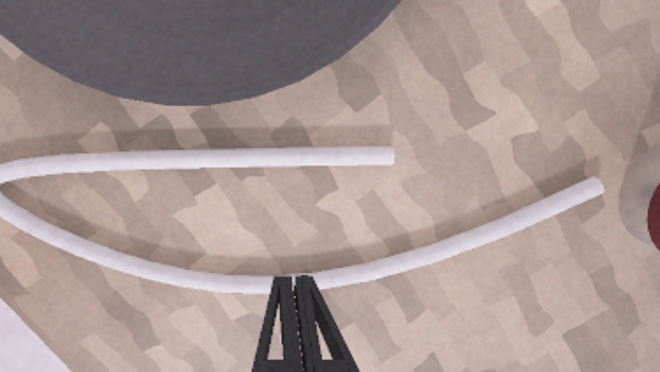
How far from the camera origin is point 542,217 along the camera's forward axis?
198mm

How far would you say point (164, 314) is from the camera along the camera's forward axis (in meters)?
0.200

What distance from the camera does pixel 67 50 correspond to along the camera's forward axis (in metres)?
0.142

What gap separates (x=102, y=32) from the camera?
0.147m

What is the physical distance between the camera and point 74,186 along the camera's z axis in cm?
17.7

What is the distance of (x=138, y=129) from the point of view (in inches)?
6.84

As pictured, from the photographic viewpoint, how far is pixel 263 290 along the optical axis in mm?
194
